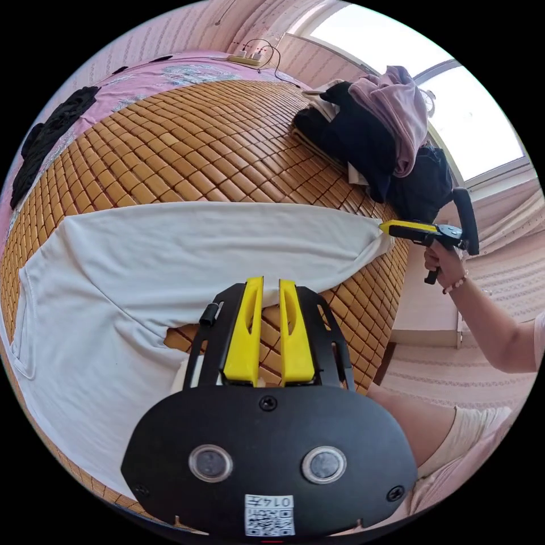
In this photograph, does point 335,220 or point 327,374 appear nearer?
point 327,374

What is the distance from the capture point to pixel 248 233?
22.4cm

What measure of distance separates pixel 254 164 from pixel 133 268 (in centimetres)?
26.1

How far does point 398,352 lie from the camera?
128.4 centimetres

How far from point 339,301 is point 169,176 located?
0.356 m

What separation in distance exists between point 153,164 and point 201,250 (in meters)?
0.181

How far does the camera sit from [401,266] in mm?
416

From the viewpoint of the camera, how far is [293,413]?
0.142 feet

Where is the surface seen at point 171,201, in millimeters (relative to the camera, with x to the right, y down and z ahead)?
(-145, -108, 184)

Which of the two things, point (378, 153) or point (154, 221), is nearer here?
point (154, 221)

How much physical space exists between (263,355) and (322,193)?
0.328 metres

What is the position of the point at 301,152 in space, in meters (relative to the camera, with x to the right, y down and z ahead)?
(0.065, -0.308, 0.318)

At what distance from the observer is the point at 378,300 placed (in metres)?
0.329

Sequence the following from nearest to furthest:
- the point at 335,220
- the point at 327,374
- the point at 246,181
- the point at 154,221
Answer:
the point at 327,374 → the point at 154,221 → the point at 246,181 → the point at 335,220

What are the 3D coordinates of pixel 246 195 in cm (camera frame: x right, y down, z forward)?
(-4.4, -13.2, 23.4)

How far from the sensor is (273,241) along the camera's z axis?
23.7 centimetres

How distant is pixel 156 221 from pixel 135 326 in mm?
134

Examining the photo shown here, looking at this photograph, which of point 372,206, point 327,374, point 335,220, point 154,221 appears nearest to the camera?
point 327,374

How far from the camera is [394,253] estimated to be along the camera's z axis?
1.343 ft

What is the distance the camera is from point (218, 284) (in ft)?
0.638

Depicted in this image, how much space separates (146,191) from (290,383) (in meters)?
0.280

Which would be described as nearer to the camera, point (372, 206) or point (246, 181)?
point (246, 181)

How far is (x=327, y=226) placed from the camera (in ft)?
0.949
